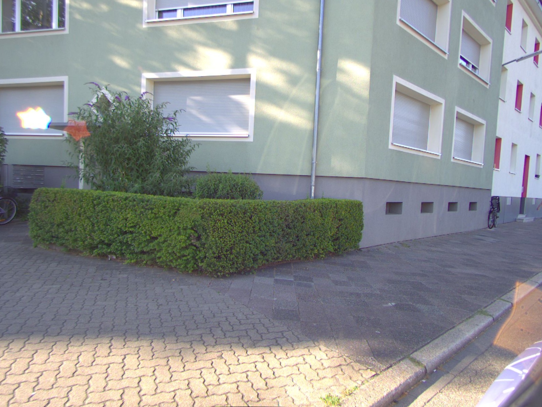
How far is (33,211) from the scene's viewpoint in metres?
5.43

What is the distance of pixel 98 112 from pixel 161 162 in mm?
1379

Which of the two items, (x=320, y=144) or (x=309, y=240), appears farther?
(x=320, y=144)

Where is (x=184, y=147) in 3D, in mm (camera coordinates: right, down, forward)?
(-1893, -1171, 7226)

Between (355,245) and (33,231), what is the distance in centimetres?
618

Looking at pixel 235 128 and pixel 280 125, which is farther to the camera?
pixel 235 128

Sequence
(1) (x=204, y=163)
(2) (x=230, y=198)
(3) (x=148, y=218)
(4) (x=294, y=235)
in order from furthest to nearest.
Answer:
(1) (x=204, y=163), (4) (x=294, y=235), (2) (x=230, y=198), (3) (x=148, y=218)

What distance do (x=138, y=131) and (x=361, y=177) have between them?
4.90m

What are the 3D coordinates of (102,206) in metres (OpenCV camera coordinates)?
(-2.62, 0.04, 5.06)

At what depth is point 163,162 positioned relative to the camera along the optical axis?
6651 mm

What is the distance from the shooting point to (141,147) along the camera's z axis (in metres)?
5.92

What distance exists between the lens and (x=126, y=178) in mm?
6001

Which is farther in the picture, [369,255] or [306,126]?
[306,126]

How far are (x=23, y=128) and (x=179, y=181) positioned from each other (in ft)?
24.6

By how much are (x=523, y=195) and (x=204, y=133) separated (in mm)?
19250

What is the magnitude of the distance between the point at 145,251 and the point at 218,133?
4063mm

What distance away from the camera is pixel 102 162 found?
6.09m

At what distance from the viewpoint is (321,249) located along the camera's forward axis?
21.5 ft

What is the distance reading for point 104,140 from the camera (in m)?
5.94

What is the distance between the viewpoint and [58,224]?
5382 mm

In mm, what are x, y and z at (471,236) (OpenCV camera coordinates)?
(6283, 1014, 11094)

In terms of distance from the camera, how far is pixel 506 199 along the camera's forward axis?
55.8ft

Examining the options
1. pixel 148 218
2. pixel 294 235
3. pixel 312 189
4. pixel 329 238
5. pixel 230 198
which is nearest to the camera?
pixel 148 218
